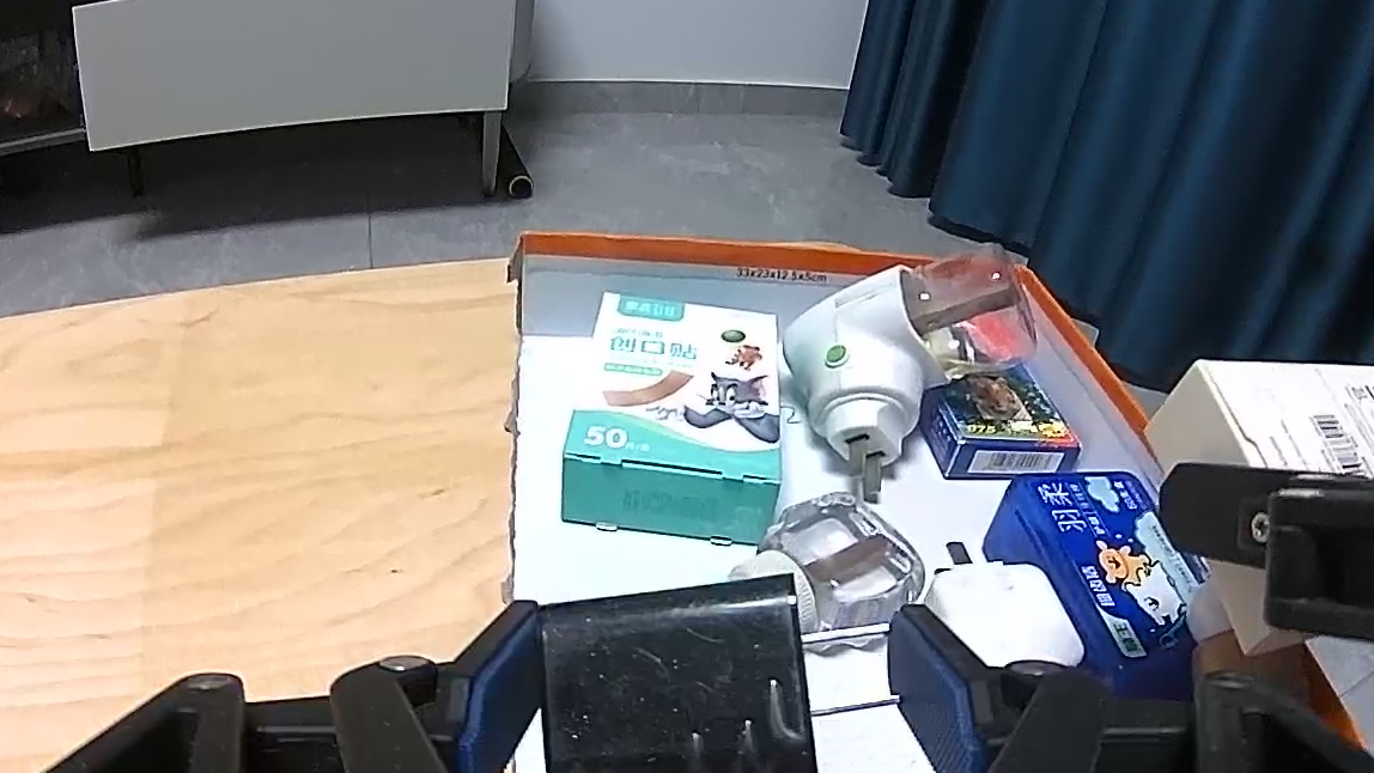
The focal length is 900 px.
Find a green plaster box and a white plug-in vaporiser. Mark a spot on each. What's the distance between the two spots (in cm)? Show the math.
Green plaster box: at (675, 408), depth ~ 30.0 cm
White plug-in vaporiser: at (868, 350), depth ~ 32.0 cm
Difference in the image plane ~ 7.2 cm
Depth difference = 32.0 - 30.0 = 2.0 cm
Total distance = sqrt(difference in the image plane**2 + depth difference**2) = sqrt(7.2**2 + 2.0**2) = 7.5 cm
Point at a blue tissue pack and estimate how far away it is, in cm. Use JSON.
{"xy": [1087, 528], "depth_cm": 27.7}
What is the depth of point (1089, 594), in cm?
25.4
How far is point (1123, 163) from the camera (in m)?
1.169
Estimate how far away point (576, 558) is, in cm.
28.3
